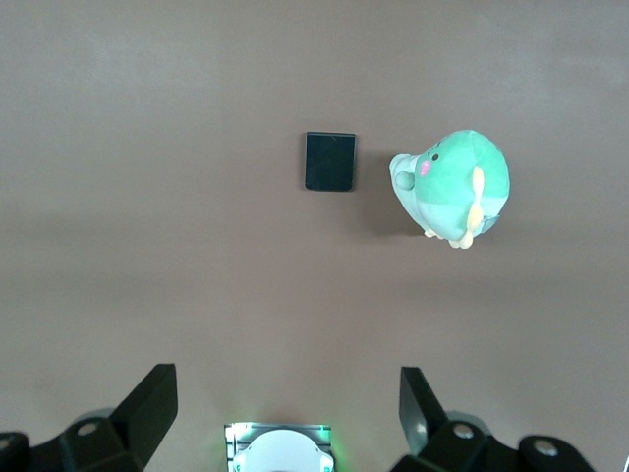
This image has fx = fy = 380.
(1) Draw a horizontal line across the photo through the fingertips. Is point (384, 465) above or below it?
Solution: Below.
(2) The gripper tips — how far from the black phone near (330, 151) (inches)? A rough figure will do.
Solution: About 18 inches.
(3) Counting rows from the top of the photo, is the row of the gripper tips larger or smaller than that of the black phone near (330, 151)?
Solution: Larger.
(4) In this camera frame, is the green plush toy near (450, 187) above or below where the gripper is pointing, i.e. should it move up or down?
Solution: Up.
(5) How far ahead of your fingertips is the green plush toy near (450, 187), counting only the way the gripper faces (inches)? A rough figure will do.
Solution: About 10 inches.
